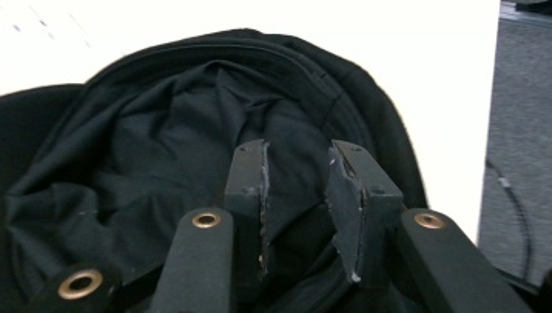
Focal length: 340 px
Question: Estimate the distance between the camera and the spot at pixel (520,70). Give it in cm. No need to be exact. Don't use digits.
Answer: ninety-five centimetres

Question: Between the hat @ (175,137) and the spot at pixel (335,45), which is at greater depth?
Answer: the spot at pixel (335,45)

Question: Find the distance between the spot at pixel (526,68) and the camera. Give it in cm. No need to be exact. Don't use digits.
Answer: ninety-five centimetres

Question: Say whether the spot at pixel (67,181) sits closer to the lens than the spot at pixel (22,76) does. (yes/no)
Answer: yes

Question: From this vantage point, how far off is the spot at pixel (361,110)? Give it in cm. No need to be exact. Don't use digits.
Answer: nineteen centimetres

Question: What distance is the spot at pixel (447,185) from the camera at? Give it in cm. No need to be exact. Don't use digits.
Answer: twenty-one centimetres

